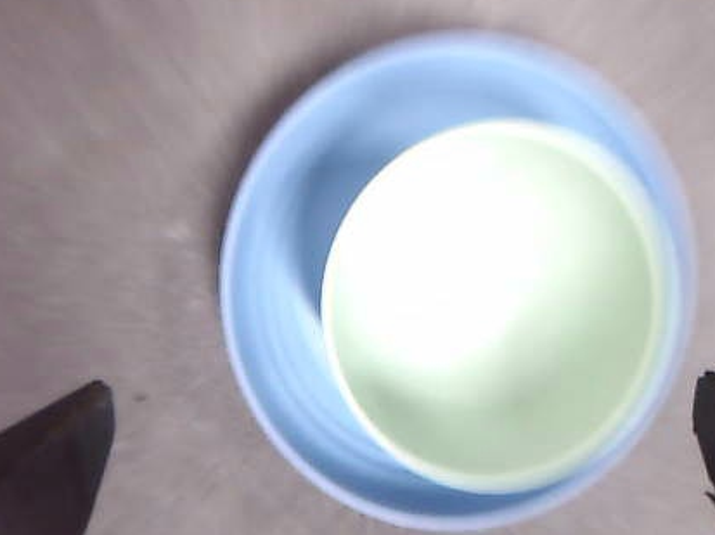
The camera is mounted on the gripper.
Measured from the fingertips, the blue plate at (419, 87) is 22.0 centimeters away.
